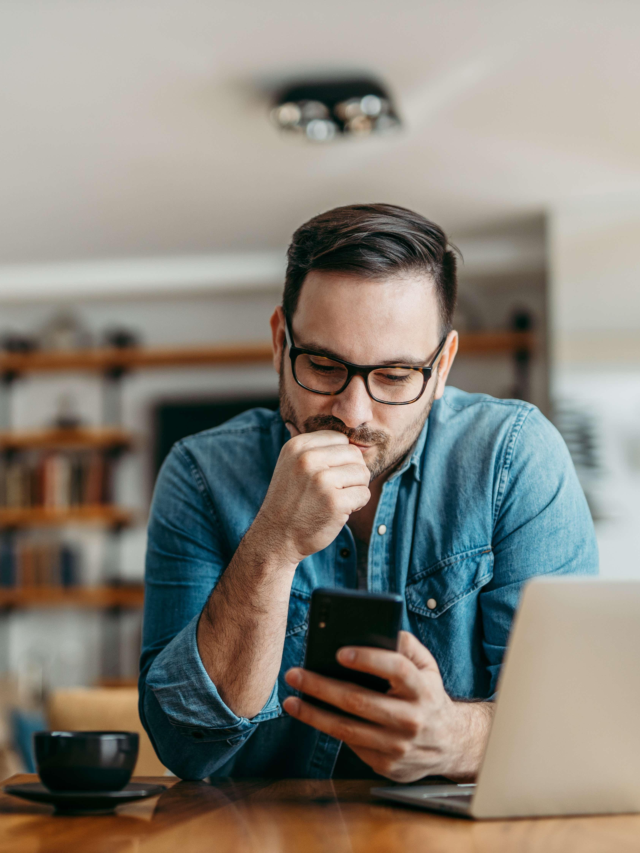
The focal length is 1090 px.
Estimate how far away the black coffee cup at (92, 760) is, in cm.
96.5
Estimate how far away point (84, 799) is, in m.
0.96
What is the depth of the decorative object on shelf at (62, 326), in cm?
600.0
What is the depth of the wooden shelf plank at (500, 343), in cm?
542.2
